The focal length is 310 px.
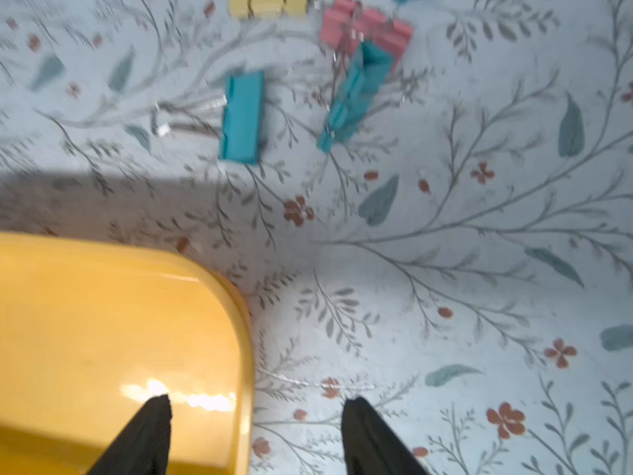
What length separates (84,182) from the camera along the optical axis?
0.627ft

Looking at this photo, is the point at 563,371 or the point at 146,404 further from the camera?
the point at 563,371

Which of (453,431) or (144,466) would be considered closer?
(144,466)

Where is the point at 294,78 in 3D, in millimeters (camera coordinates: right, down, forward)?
(-16, -95, 200)

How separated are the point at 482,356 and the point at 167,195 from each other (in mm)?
214

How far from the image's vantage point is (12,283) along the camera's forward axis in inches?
7.09

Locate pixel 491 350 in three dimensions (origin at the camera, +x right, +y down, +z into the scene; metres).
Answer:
(0.098, 0.061, 0.203)

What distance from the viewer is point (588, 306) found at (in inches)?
8.11

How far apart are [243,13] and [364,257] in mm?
168

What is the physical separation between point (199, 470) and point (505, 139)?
0.266 meters

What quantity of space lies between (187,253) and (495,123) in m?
0.202

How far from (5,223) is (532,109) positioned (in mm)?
351

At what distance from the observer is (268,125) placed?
0.199m

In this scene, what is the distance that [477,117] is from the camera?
0.673 ft

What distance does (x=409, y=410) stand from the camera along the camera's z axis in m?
0.200

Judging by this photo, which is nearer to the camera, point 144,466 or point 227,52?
point 144,466

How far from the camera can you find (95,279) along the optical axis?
0.604 ft

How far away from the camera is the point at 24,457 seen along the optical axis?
0.176 metres

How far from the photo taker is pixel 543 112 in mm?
207

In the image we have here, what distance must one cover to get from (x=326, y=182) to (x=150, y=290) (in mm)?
131

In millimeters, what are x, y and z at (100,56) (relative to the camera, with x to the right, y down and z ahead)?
(-152, -119, 193)
